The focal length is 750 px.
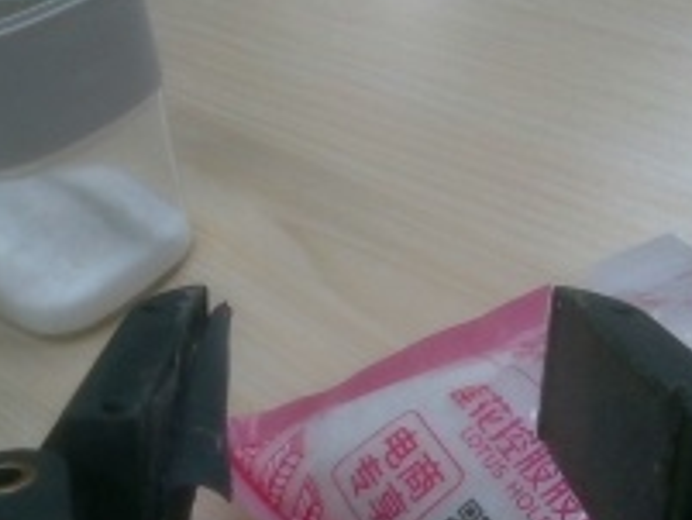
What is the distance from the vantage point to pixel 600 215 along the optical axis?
285mm

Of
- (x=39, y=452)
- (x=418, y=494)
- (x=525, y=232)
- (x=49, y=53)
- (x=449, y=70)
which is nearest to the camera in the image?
(x=39, y=452)

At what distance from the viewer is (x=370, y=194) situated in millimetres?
295

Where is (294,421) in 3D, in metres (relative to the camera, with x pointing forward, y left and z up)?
(0.184, 0.013, -0.040)

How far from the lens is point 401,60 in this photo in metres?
0.38

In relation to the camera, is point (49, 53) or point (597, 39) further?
point (597, 39)

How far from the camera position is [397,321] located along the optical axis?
0.802 ft

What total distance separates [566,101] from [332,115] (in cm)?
10.6

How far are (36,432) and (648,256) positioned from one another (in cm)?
17.6

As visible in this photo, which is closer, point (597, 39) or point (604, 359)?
point (604, 359)

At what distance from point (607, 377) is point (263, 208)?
8.50 inches

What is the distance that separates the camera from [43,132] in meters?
0.19

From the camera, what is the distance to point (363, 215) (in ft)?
0.94

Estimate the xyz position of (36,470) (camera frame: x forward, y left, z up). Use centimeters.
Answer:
(6.6, 2.8, -1.9)

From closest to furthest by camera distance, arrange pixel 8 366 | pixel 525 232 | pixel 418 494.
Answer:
pixel 418 494, pixel 8 366, pixel 525 232

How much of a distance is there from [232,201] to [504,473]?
179mm

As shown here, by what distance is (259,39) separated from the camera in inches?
15.63

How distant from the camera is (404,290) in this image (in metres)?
0.26

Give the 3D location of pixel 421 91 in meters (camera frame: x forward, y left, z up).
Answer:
(0.354, -0.035, 0.078)

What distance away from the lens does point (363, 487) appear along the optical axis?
0.16 m

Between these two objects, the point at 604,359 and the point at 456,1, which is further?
the point at 456,1

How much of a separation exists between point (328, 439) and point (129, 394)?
10.3 centimetres

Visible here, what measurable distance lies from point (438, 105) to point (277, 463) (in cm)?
21.3
